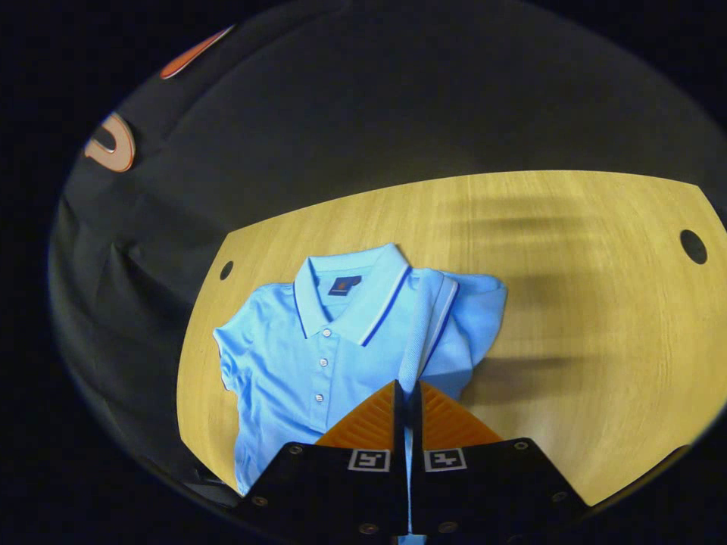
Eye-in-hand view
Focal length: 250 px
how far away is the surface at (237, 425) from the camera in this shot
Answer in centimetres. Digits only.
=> 26.6
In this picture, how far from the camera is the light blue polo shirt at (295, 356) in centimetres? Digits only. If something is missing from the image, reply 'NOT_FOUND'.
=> 27.4
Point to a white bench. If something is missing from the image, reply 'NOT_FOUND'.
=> NOT_FOUND
